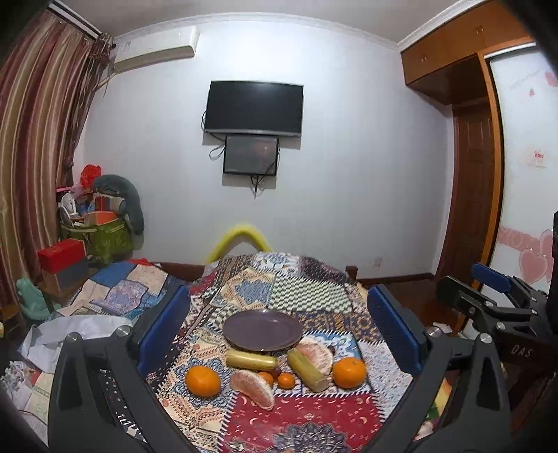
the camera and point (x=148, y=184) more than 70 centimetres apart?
Yes.
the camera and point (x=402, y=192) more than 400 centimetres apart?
No.
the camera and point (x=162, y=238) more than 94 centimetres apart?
Yes.
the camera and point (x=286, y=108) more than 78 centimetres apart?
Yes.
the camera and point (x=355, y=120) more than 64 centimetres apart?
Yes.
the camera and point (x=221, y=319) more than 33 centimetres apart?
Yes.
